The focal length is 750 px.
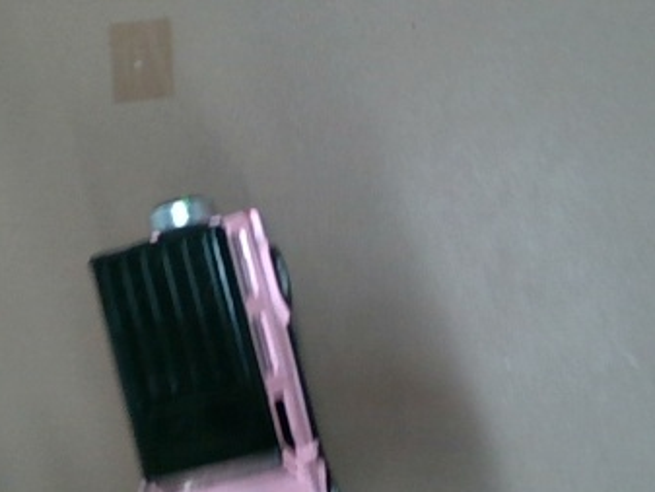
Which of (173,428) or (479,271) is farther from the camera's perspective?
(479,271)

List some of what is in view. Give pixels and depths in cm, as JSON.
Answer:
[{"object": "jeep", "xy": [222, 417], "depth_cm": 21.3}]

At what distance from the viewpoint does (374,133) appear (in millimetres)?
262

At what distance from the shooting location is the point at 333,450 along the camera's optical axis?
257mm

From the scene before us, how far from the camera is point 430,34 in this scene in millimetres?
262

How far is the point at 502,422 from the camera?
0.25 m

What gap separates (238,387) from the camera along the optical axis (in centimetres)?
21.2

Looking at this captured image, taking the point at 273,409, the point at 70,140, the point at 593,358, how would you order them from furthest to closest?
the point at 70,140 → the point at 593,358 → the point at 273,409

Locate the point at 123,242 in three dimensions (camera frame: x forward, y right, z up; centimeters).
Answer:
(26.8, -7.2, 0.1)

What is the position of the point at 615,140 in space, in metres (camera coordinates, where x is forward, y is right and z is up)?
(0.254, 0.097, 0.035)

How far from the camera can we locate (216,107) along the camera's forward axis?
0.27 m

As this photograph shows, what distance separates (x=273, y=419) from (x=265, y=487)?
0.02m

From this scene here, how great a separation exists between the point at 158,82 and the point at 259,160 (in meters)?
0.05

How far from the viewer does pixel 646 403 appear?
0.812 ft

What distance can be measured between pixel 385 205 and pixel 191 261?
78mm

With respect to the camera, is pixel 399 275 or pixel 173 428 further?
pixel 399 275

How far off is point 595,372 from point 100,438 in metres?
0.17

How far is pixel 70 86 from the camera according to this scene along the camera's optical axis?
274 mm
